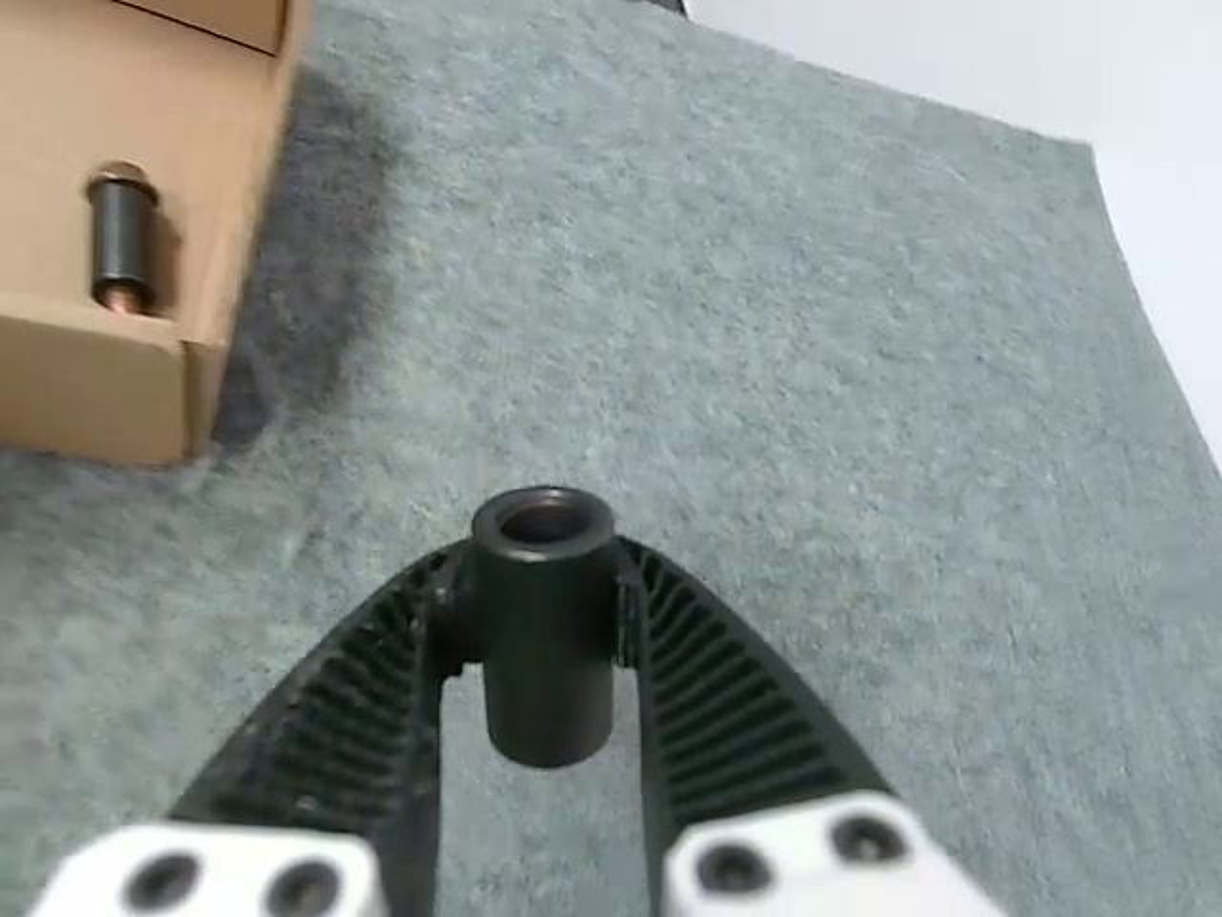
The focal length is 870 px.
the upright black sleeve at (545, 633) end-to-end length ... 4.2 cm.
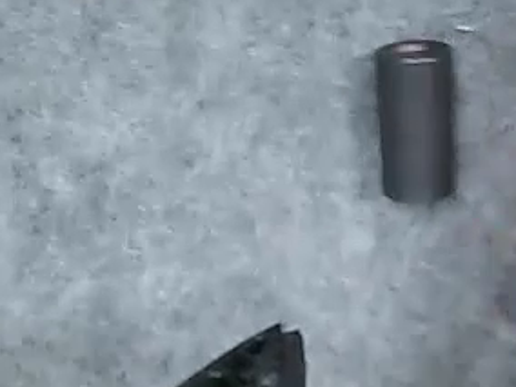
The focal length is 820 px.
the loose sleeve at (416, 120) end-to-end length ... 3.8 cm.
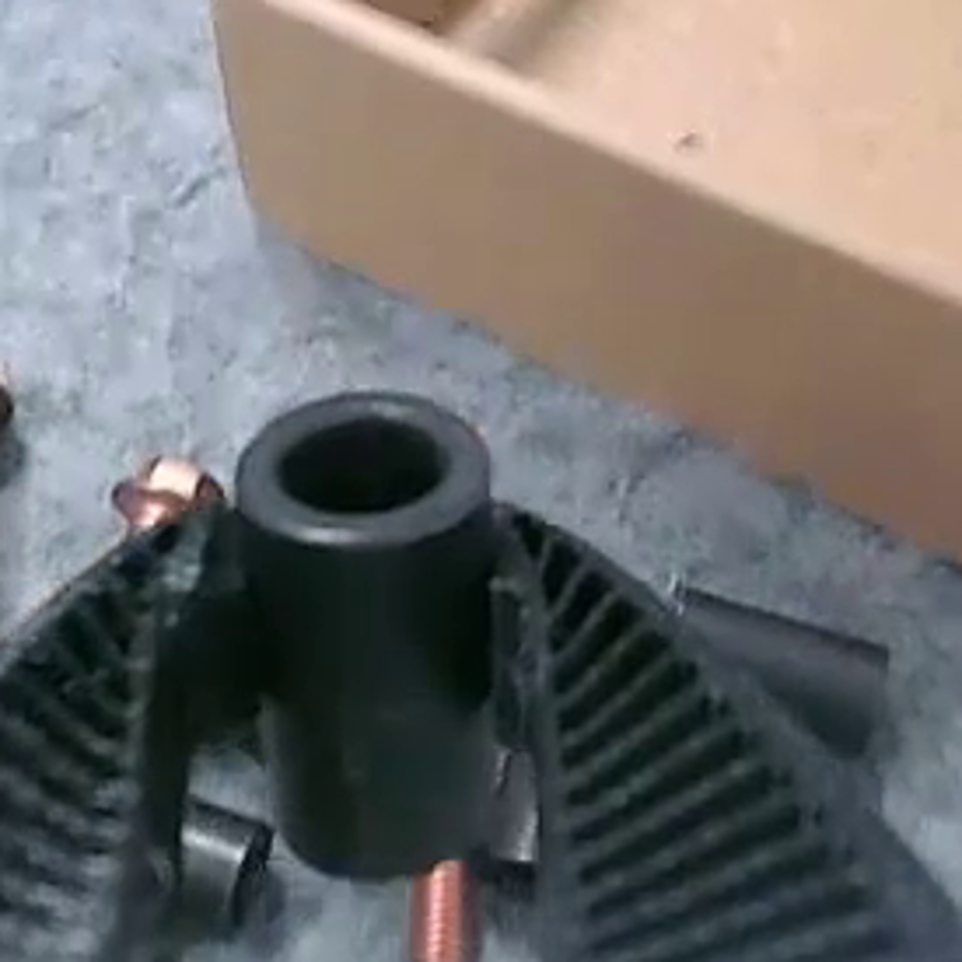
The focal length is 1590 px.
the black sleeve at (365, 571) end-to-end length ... 4.2 cm.
